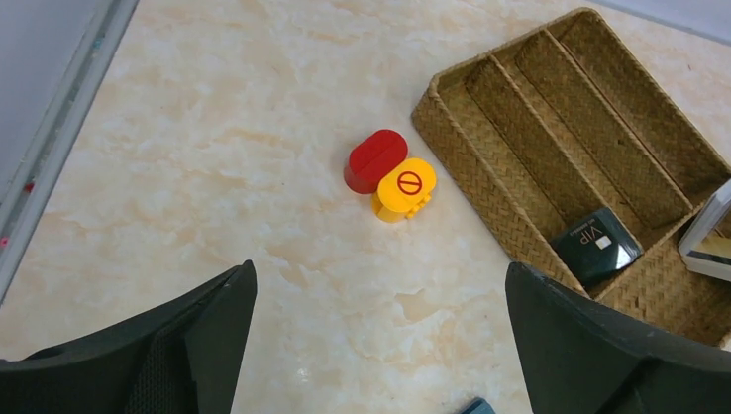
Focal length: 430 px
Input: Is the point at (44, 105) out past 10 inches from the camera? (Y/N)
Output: Y
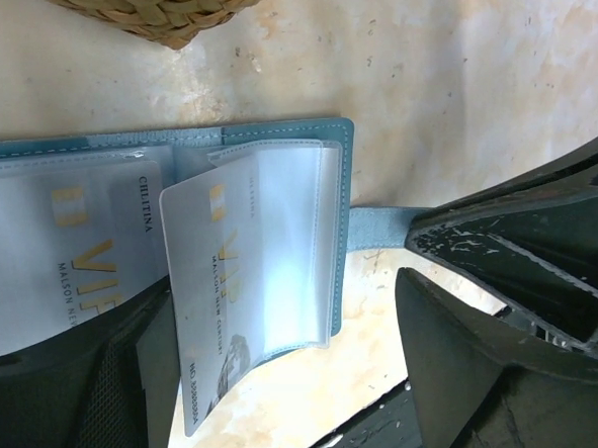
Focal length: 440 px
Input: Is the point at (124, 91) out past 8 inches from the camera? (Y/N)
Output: N
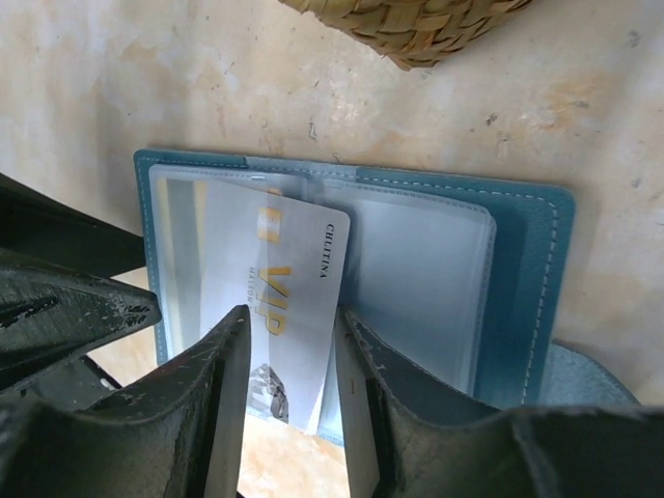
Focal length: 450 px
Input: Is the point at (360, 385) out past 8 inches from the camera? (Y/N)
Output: N
